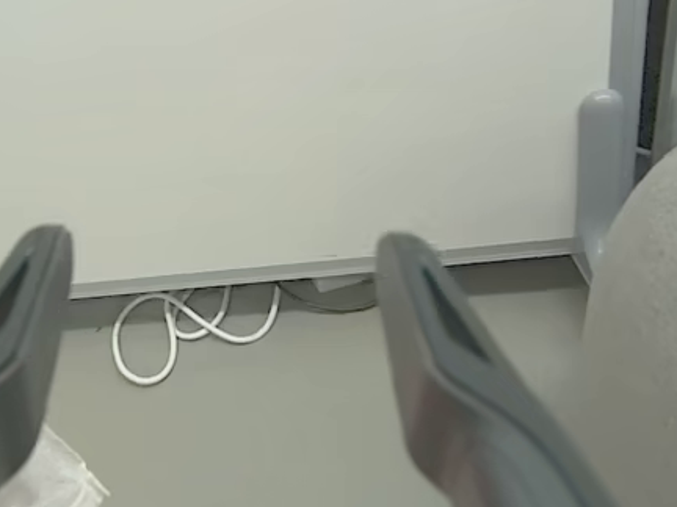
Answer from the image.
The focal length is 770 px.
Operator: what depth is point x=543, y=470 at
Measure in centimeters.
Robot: 7.4
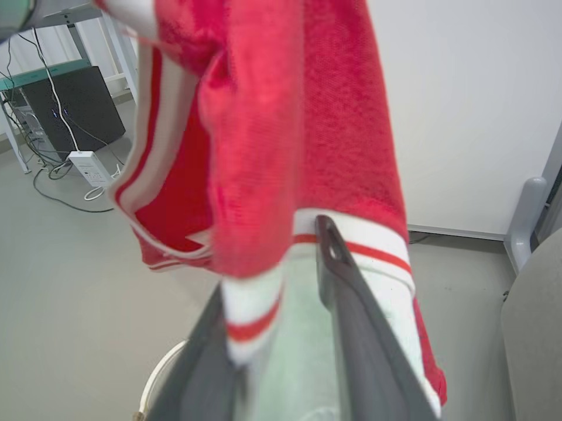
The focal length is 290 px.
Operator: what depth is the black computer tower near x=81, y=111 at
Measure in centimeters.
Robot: 175.7
